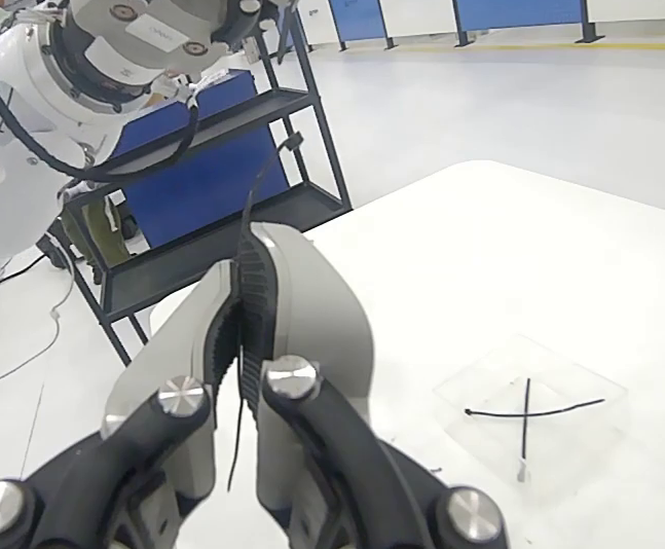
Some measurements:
[request] Tell me how far it is between pixel (497, 155) and the strap at (235, 438).
[reply] ~89.9 in
[request] Between pixel (208, 388) and pixel (6, 212), how far is it?
[reply] ~11.6 in
[request] Could you estimate how far the strap at (235, 438) is from the camera?
[reply] ~18.0 in
[request] Quick one: depth of pixel (6, 212)?
[reply] ~11.7 in
[request] Tell me which of pixel (497, 155) and pixel (420, 223) sits nearer to the lens.
[reply] pixel (420, 223)
[request] State how much farther from the camera pixel (256, 231) is than pixel (208, 388).
[reply] ~1.2 in
[request] What's the z-distance of pixel (319, 471) from the camera?
[reply] ~3.2 in
